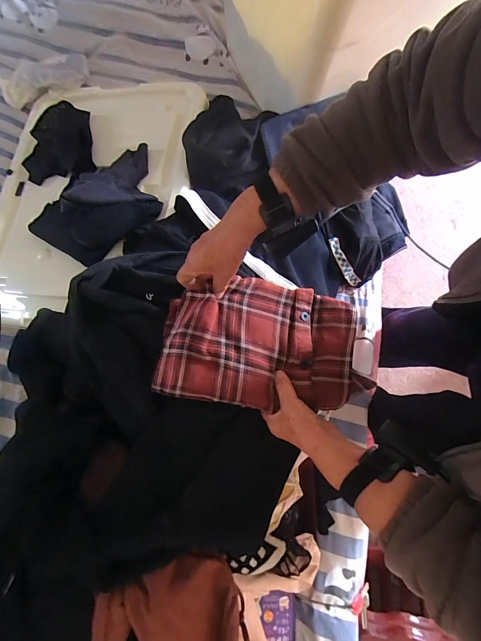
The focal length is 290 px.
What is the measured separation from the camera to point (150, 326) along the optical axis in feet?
1.62

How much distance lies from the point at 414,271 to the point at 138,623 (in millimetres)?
1351

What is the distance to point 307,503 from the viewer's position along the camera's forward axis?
62.1 centimetres

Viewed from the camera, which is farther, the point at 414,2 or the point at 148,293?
the point at 414,2

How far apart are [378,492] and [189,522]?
0.25 m

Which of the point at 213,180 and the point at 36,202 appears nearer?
the point at 213,180

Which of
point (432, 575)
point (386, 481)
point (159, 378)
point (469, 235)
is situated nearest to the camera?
point (432, 575)

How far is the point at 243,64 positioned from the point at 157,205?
28.49 inches

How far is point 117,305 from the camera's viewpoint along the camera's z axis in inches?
18.87

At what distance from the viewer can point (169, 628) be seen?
0.35m

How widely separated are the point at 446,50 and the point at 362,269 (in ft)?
1.68

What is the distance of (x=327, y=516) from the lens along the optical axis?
24.36 inches

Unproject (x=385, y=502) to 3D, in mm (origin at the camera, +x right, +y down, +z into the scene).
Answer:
(145, 181, 290)

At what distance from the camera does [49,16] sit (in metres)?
0.89

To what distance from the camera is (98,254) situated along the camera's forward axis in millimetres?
609

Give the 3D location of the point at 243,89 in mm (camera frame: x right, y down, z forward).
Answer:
(9, -690, 871)

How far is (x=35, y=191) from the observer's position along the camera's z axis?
29.61 inches

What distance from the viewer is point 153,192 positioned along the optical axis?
68.4 centimetres

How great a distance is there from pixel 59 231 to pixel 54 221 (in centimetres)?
3.6

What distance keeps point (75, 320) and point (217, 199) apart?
38.0 cm

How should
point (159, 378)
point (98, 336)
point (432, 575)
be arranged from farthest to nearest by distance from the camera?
point (98, 336) > point (159, 378) > point (432, 575)

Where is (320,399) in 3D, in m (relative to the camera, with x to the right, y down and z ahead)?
(0.118, 0.116, 0.429)

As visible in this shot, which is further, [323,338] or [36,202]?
[36,202]
